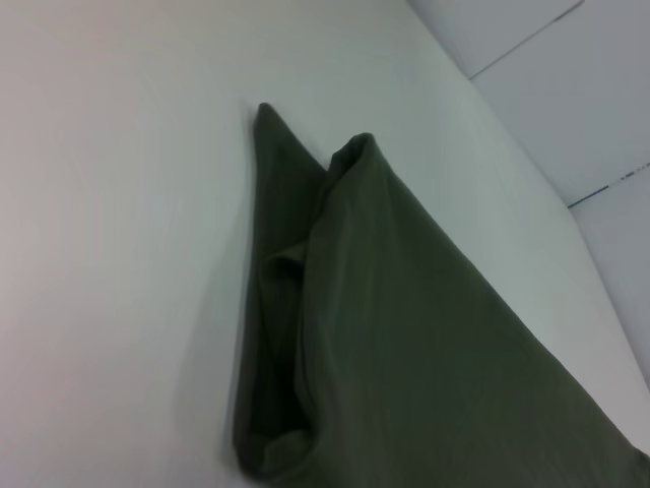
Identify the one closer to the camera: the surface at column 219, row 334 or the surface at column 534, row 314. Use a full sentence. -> When the surface at column 219, row 334 and the surface at column 534, row 314 are compared by distance to the camera, the closer is the surface at column 219, row 334.
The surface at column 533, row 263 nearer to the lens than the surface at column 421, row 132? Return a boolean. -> False
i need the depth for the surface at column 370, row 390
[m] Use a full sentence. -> The camera is separated from the surface at column 370, row 390 by 0.284 meters.
